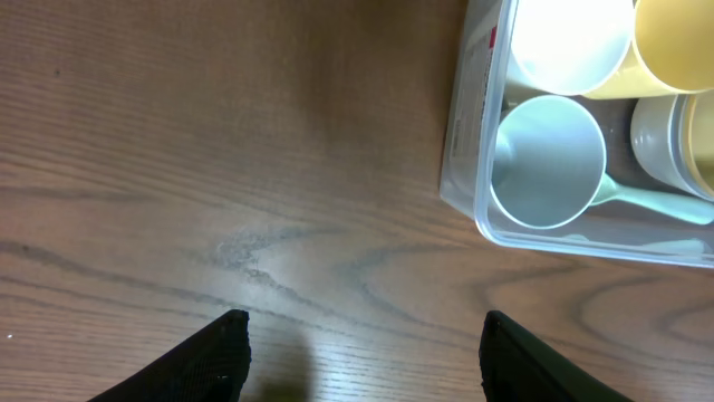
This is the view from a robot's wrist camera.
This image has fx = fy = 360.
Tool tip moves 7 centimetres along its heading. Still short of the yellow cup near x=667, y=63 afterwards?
yes
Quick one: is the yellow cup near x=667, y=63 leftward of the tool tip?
no
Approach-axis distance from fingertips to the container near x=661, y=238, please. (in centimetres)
About 20.7 centimetres, forward only.
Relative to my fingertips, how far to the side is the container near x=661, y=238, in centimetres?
Roughly 27.3 centimetres to the right for the container near x=661, y=238.
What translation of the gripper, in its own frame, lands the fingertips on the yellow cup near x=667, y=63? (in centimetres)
In the end effector's own frame, reaching the yellow cup near x=667, y=63 takes a move of 19.6 centimetres to the right, 5.1 centimetres up and 17.3 centimetres forward.
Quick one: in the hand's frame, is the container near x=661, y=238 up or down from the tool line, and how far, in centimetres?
The up/down move of the end effector in its own frame that lines it up with the container near x=661, y=238 is 10.1 centimetres down.
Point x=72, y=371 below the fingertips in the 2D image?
Yes.
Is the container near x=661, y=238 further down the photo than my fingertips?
No.
